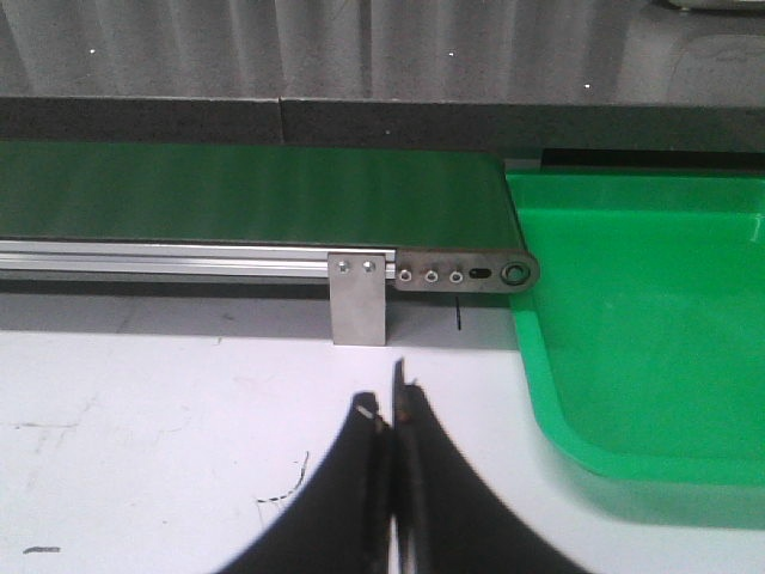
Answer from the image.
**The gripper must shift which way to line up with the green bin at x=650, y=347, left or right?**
right

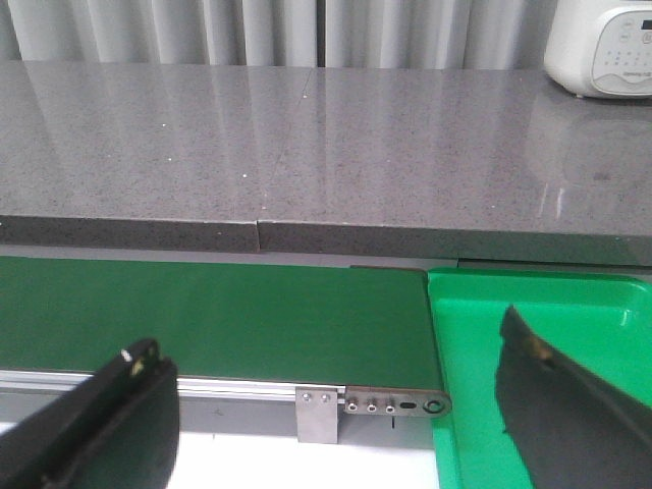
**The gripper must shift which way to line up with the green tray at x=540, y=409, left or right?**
right

